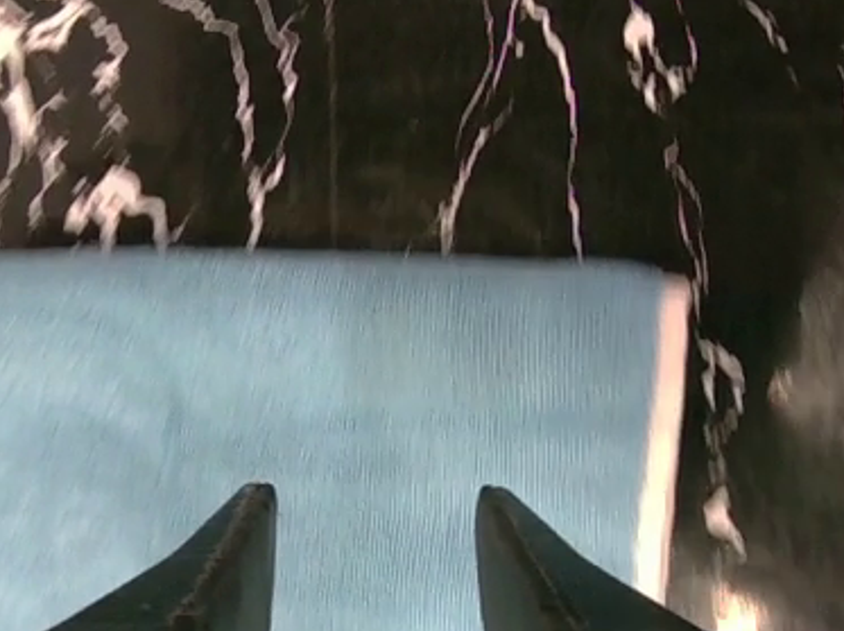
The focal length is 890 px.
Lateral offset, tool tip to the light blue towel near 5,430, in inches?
4.1 in left.
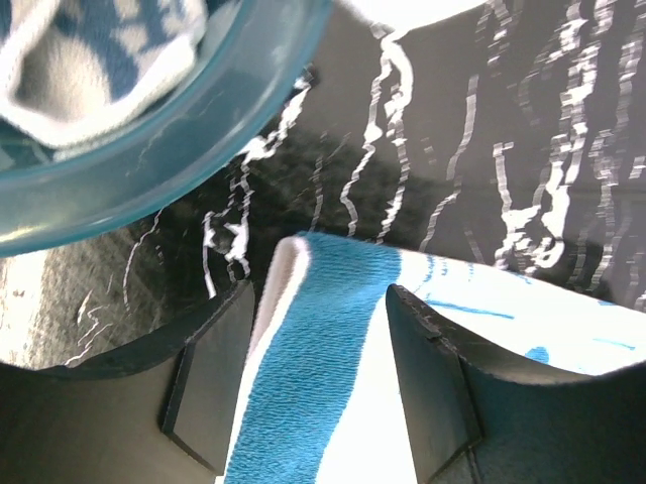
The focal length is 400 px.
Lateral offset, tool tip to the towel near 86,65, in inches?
2.5 in left.
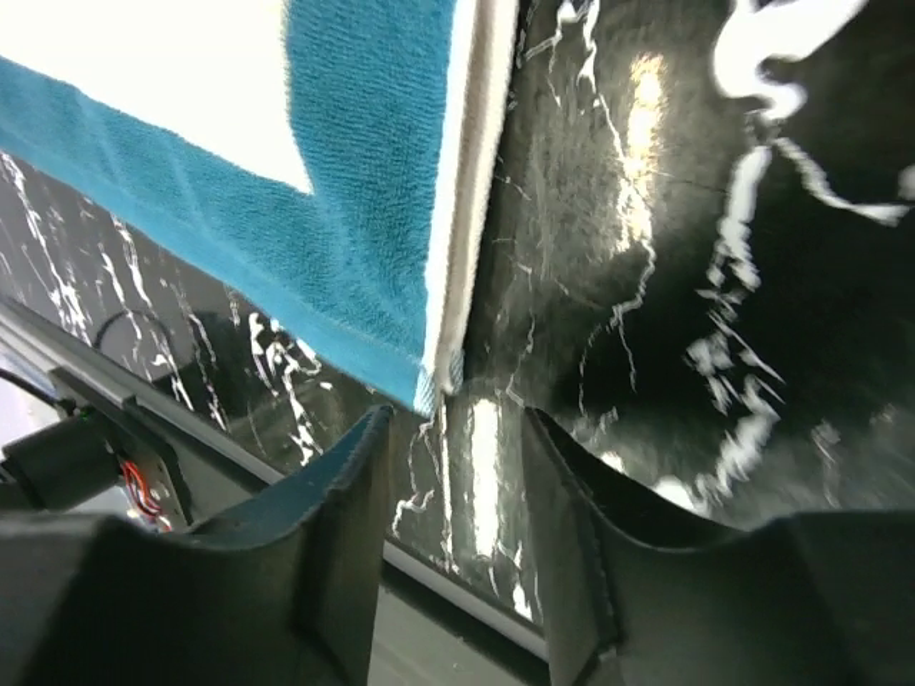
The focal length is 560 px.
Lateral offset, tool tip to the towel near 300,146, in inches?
1.8 in left.
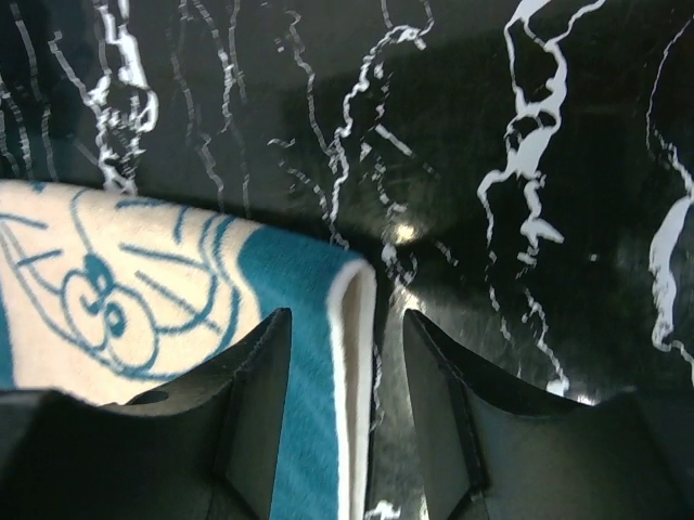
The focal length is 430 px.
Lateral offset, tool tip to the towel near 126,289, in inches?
5.0 in left.
